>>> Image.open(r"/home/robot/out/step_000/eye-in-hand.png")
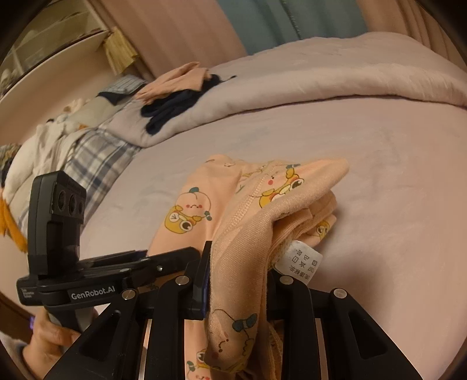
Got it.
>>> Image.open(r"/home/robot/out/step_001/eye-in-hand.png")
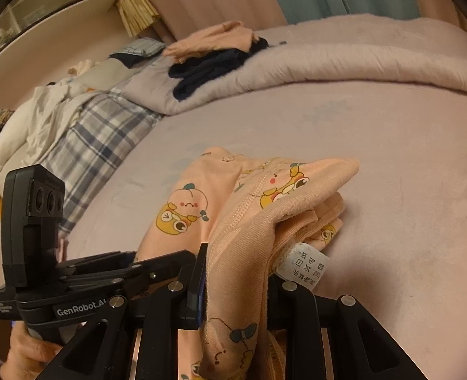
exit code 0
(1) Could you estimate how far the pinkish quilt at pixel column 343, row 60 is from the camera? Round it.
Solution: 31cm
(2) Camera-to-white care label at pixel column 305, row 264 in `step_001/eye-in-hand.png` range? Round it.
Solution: 11cm
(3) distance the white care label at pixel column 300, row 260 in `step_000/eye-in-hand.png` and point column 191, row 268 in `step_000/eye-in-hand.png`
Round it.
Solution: 7cm
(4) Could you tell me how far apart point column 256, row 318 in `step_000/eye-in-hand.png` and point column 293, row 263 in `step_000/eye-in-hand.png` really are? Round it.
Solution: 5cm
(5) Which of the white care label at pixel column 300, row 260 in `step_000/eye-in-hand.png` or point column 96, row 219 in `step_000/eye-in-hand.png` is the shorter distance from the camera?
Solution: the white care label at pixel column 300, row 260 in `step_000/eye-in-hand.png`
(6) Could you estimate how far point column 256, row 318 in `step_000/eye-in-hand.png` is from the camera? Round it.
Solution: 7cm
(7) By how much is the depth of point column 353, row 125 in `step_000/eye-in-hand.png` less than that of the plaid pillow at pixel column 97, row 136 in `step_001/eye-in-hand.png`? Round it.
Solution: 32cm
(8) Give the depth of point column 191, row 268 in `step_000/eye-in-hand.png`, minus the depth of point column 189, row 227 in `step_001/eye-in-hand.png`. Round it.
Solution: -8cm
